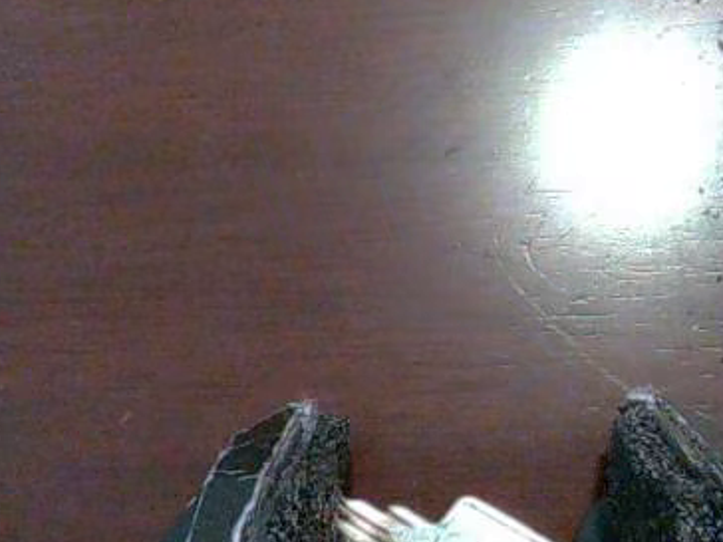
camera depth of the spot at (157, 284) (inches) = 5
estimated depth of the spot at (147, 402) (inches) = 5
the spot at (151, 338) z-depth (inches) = 5
